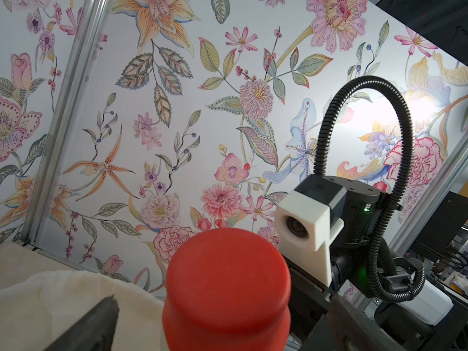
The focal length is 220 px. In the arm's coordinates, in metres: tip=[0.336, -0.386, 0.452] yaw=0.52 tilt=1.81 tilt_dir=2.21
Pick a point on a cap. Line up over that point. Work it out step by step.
Cap: pixel (228, 276)
Where the gripper would land: (224, 309)
Gap right in the picture ~ -0.003 m
Gap up in the picture ~ 0.009 m
Picture right, in the arm's axes = (cos(yaw), sin(yaw)) = (cos(0.52), sin(0.52)) = (0.868, 0.497)
Picture up, in the arm's axes = (-sin(yaw), cos(yaw)) = (-0.497, 0.868)
Move = gap right * picture right + gap up * picture up = -0.003 * (0.868, 0.497) + 0.009 * (-0.497, 0.868) = (-0.007, 0.006) m
New position = tip + move = (0.336, -0.386) + (-0.007, 0.006) = (0.329, -0.380) m
Distance to move = sqrt((-0.007)**2 + 0.006**2) = 0.009 m
Already lined up (within 0.02 m)? 0.009 < 0.02, so yes
